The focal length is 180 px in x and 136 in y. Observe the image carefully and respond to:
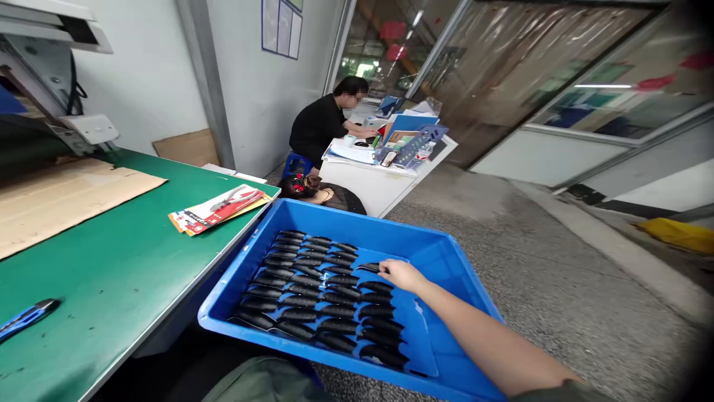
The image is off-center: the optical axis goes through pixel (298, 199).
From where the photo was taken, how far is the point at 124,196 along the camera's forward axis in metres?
0.421

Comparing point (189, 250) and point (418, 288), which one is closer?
point (189, 250)

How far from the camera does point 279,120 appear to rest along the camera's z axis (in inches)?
75.54

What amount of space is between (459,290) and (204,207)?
2.217 feet

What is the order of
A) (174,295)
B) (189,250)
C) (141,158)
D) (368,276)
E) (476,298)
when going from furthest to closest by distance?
(141,158)
(368,276)
(476,298)
(189,250)
(174,295)

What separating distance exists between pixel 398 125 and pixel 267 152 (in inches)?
52.38

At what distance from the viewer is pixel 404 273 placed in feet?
1.457

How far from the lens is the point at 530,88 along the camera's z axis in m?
2.304

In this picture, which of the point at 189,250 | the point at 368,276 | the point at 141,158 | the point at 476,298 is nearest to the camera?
the point at 189,250

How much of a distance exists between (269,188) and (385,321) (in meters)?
0.578

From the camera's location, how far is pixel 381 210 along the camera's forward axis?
4.166 feet

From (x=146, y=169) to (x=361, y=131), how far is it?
1722 mm

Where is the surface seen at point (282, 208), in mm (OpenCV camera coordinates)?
(-54, 39, 586)

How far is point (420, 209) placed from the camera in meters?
2.093

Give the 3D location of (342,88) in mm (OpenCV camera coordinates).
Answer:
(331, -1125, 1352)

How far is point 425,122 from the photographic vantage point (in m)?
1.014

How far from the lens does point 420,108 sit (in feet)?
3.541

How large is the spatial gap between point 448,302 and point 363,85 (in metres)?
1.736

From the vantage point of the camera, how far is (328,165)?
1138 millimetres

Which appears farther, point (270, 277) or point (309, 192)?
point (309, 192)

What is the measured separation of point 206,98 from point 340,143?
0.852 meters

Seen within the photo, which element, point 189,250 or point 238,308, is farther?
point 238,308

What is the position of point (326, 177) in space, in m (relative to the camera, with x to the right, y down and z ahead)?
(0.185, -0.198, 1.188)
